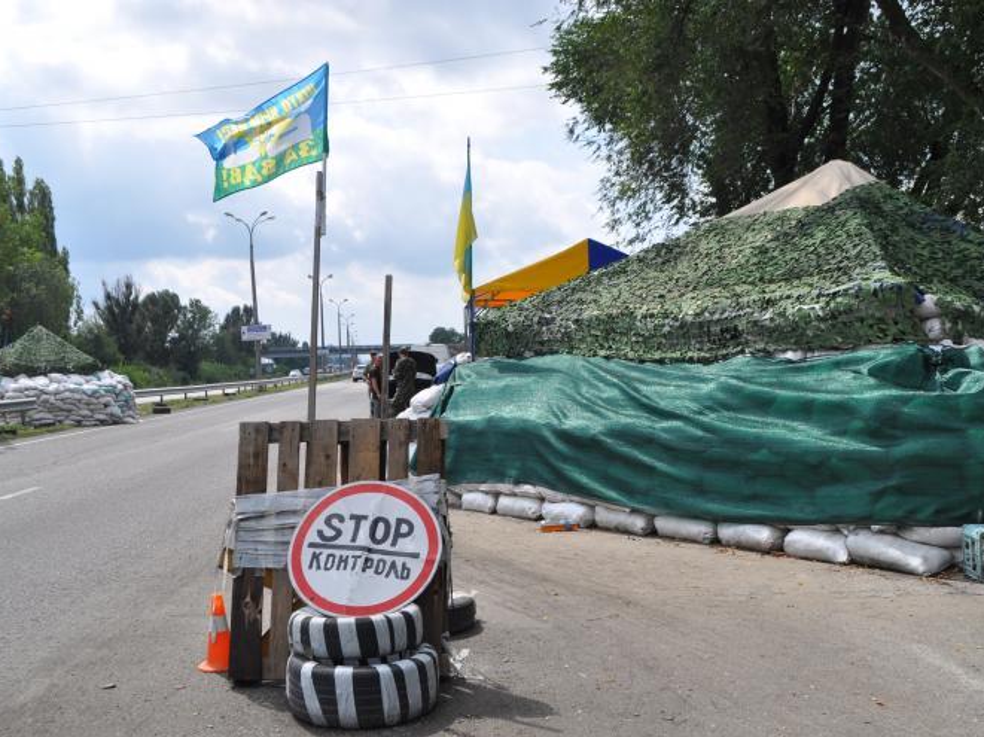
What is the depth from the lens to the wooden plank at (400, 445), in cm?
466.0
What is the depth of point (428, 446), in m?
4.715
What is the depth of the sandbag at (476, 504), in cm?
998.4
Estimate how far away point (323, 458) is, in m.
4.637
